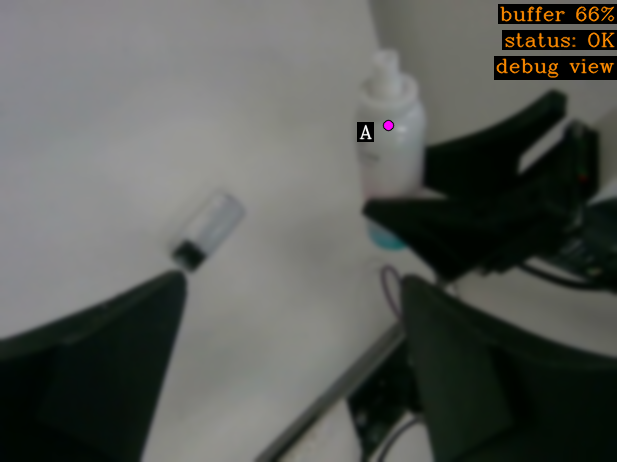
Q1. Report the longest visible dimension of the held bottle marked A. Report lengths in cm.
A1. 9 cm.

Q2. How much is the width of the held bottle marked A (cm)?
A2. 4 cm.

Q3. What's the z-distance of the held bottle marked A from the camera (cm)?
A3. 21 cm.

